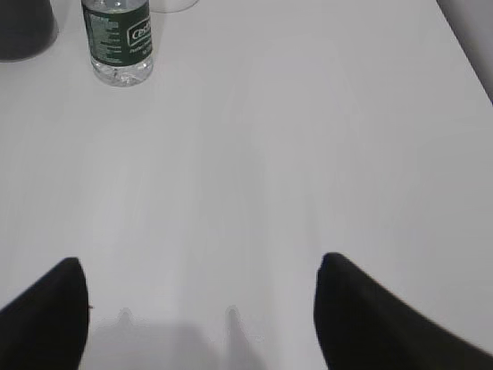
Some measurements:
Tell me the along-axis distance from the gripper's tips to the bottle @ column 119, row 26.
Around 28.8 cm
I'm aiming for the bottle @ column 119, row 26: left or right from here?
Left
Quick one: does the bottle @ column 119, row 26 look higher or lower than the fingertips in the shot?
Higher
